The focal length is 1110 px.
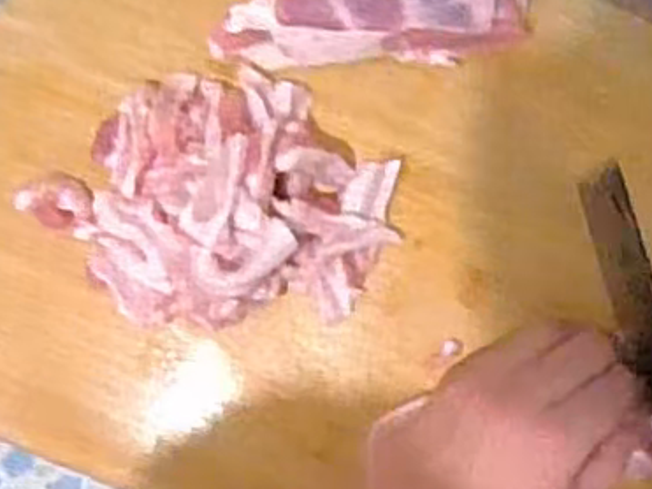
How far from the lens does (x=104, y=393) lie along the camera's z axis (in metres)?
0.577

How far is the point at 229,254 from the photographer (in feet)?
1.730

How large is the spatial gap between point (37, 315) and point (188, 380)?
0.083 meters

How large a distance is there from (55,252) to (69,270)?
1.1 centimetres

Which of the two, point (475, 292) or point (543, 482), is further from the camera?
point (475, 292)

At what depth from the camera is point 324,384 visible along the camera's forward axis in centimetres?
57.1

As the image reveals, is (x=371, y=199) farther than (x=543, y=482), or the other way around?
(x=371, y=199)

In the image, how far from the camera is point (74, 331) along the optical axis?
580 millimetres

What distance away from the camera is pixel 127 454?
575mm

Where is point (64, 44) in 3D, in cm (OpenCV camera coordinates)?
(-13.3, -10.2, 59.4)

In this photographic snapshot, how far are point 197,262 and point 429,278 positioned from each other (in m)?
0.123

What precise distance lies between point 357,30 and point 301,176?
0.079 metres

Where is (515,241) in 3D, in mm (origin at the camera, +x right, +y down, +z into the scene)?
(98, -1, 567)

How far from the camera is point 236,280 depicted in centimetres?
52.6

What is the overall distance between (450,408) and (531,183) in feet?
0.421

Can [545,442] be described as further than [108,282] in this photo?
No

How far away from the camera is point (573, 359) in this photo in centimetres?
50.6

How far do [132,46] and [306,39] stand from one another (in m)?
0.101

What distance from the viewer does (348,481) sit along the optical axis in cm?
56.6

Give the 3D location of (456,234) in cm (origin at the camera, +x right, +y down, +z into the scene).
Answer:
(6.7, -0.5, 56.9)

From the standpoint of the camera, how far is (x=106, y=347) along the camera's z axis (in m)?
0.576
